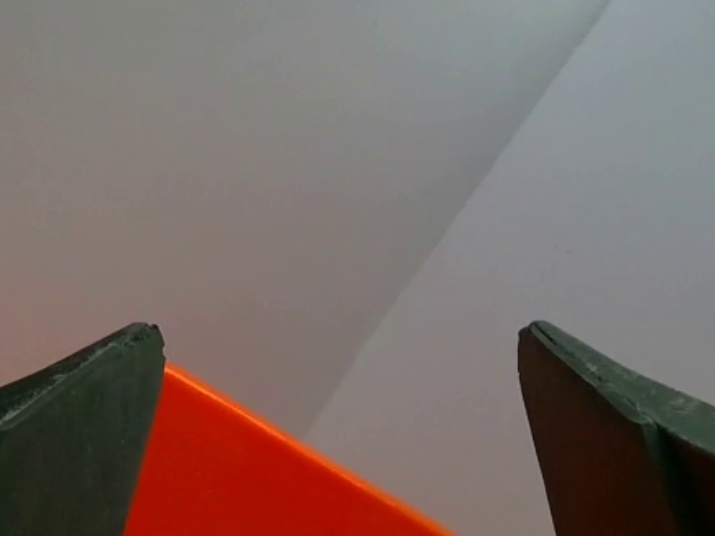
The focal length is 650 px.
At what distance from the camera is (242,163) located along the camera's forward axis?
1.516ft

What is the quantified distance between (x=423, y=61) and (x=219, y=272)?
245 millimetres

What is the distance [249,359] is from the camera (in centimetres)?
54.7

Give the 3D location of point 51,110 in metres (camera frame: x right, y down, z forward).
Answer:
(-0.172, -0.088, 0.362)

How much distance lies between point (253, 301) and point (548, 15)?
39.6 cm

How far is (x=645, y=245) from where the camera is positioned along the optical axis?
0.548 m

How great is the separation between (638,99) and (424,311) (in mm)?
287

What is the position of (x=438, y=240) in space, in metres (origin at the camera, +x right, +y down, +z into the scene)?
(0.080, -0.027, 0.640)

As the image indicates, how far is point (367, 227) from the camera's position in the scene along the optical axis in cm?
57.7

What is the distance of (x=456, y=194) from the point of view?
24.84 inches

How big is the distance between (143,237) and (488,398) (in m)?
0.317

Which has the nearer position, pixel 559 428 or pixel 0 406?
pixel 0 406

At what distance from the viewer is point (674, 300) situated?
52.1cm

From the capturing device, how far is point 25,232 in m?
0.379

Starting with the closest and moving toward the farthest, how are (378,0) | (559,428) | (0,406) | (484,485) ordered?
(0,406) → (559,428) → (378,0) → (484,485)

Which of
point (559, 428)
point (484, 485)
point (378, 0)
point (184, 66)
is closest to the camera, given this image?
point (559, 428)

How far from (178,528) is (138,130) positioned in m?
0.244

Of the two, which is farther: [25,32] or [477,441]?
[477,441]

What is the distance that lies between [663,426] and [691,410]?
0.41 inches

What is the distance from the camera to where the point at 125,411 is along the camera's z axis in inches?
5.08

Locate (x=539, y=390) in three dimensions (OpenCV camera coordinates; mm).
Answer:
(39, 26, 135)

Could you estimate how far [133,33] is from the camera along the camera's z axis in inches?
14.79

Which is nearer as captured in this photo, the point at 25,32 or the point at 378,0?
the point at 25,32
